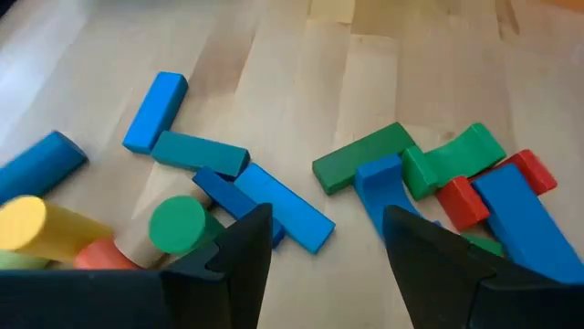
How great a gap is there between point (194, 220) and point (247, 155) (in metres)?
0.082

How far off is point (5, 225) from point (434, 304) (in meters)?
0.209

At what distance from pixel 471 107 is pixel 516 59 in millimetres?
75

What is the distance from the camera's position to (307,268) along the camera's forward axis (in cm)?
20.0

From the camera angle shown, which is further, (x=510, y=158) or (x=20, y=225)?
(x=510, y=158)

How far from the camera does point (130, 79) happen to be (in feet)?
0.920

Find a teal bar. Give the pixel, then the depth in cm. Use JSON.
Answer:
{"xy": [199, 152], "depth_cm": 22.5}

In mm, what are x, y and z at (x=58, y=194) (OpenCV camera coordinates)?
(-187, 21, 231)

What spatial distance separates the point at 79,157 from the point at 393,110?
259mm

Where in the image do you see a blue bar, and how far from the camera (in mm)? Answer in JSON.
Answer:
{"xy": [287, 208], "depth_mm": 202}

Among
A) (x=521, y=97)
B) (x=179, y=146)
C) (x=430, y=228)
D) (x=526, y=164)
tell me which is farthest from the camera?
(x=521, y=97)

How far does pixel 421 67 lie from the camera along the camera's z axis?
270 mm

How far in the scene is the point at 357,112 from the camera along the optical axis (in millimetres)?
251

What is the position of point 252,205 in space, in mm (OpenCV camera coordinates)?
(-28, 25, 196)

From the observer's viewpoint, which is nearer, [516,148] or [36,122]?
[516,148]

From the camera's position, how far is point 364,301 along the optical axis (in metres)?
0.189

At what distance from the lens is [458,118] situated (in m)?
0.244

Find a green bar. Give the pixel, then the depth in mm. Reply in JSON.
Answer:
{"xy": [363, 157], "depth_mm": 215}

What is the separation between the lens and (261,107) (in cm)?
25.8

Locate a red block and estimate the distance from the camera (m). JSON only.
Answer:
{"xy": [461, 201], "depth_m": 0.188}

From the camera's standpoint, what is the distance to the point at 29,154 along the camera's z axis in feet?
0.712

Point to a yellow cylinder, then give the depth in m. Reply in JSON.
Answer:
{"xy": [41, 227], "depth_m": 0.157}

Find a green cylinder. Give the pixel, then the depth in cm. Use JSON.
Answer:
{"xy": [178, 224], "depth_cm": 15.4}
